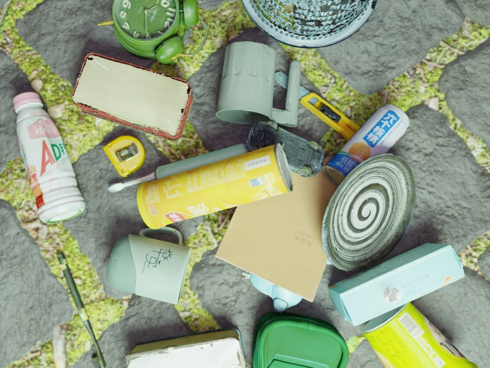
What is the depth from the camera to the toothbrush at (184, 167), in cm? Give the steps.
Edge pixels: (108, 188), (246, 146)
Physical size across the line of sight ≈ 22.0 cm
Apparent size = sqrt((246 - 108)^2 + (188 - 146)^2) = 144 px
Focal length ≈ 470 px
Distance from the camera = focal length * physical size / apparent size = 470 * 22.0 / 144 = 71.8 cm
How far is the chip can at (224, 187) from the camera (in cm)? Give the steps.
Edge pixels: (138, 208), (288, 166)
Physical size across the line of sight ≈ 22.1 cm
Apparent size = sqrt((288 - 138)^2 + (208 - 166)^2) = 156 px
Distance from the camera = focal length * physical size / apparent size = 470 * 22.1 / 156 = 66.6 cm
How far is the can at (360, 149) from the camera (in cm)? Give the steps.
Edge pixels: (402, 110), (333, 182)
Physical size across the line of sight ≈ 14.6 cm
Apparent size = sqrt((402 - 333)^2 + (182 - 110)^2) = 100 px
Distance from the camera = focal length * physical size / apparent size = 470 * 14.6 / 100 = 68.6 cm
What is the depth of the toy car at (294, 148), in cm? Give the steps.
Edge pixels: (249, 131), (322, 165)
Physical size across the line of sight ≈ 11.9 cm
Apparent size = sqrt((322 - 249)^2 + (165 - 131)^2) = 81 px
Distance from the camera = focal length * physical size / apparent size = 470 * 11.9 / 81 = 69.0 cm
